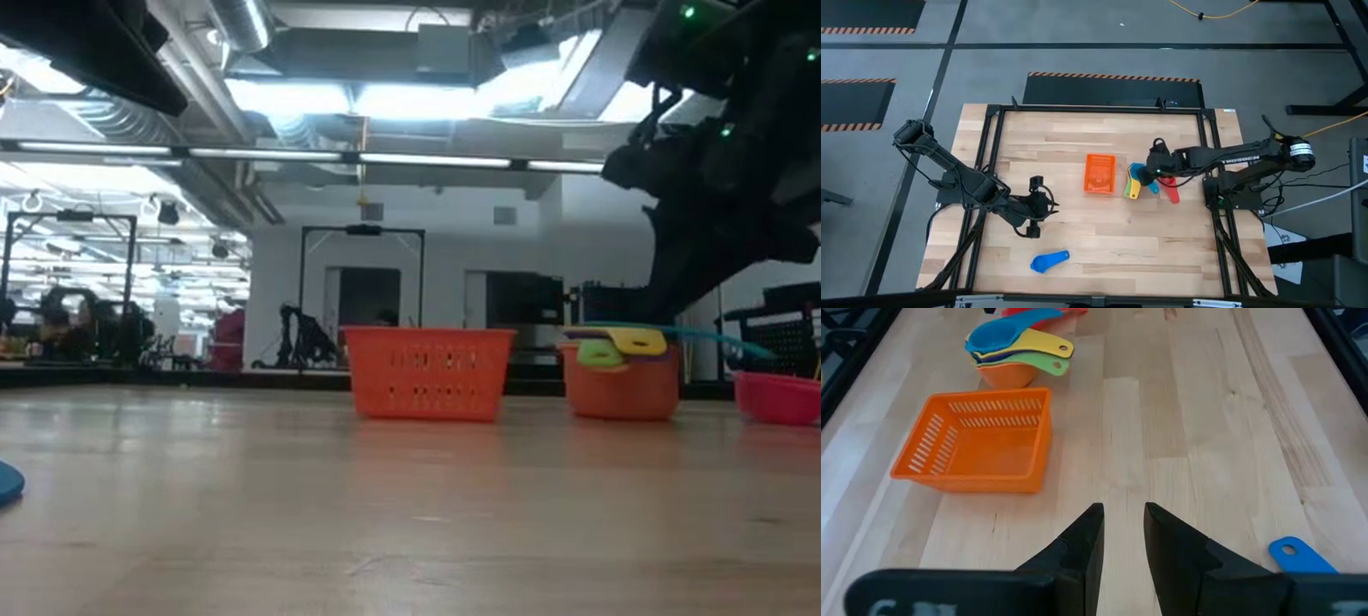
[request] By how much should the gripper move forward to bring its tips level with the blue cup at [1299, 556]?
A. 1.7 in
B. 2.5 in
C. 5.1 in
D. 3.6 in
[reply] D.
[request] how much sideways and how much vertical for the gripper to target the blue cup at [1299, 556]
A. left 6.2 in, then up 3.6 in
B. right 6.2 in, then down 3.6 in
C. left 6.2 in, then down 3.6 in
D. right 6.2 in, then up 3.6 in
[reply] B.
